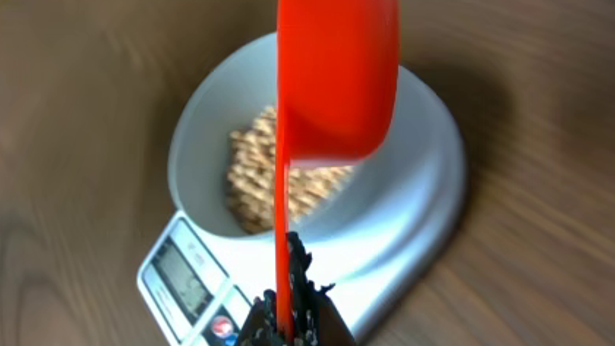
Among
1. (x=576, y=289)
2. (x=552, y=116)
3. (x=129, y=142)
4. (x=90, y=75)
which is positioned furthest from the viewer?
(x=90, y=75)

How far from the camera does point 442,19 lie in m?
0.319

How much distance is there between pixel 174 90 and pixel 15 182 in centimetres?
23.3

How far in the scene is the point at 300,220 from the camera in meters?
0.205

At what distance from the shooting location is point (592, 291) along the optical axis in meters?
0.218

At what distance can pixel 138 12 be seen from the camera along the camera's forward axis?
0.531 meters

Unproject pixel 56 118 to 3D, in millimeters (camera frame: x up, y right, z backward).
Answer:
(63, -287, -523)

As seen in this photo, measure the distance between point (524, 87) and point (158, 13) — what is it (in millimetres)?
389

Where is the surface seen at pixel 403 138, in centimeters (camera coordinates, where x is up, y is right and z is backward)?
(1.8, 4.9, -24.8)

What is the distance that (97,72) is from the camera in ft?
1.703

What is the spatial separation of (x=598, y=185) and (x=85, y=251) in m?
0.375

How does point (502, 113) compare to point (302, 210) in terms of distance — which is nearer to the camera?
point (302, 210)

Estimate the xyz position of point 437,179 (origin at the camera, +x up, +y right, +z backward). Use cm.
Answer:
(-0.3, 6.3, -23.6)

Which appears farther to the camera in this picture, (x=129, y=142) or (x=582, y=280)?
(x=129, y=142)

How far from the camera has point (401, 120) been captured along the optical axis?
0.829 feet

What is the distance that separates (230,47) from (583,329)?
332 mm

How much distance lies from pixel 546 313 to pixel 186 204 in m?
0.180

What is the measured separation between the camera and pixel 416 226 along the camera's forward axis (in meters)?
0.235

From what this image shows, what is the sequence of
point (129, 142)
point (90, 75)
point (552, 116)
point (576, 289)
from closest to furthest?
point (576, 289) < point (552, 116) < point (129, 142) < point (90, 75)

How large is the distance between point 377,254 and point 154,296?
0.552 ft

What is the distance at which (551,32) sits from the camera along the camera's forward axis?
27.8cm

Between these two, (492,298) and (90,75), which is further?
(90,75)

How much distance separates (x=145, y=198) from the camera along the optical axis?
1.278 ft
